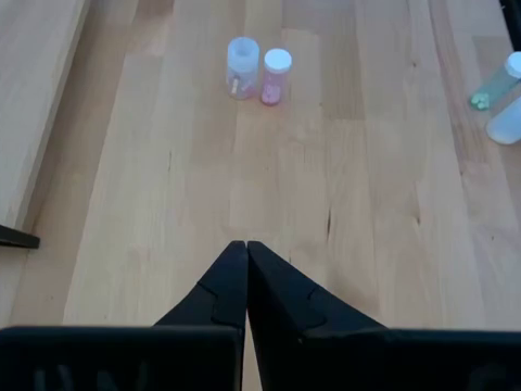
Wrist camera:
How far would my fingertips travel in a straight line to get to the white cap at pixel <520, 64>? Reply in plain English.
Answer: Something like 16 inches.
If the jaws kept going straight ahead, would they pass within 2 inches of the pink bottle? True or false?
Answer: false
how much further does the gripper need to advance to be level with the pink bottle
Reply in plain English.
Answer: 11 inches in the pointing direction.
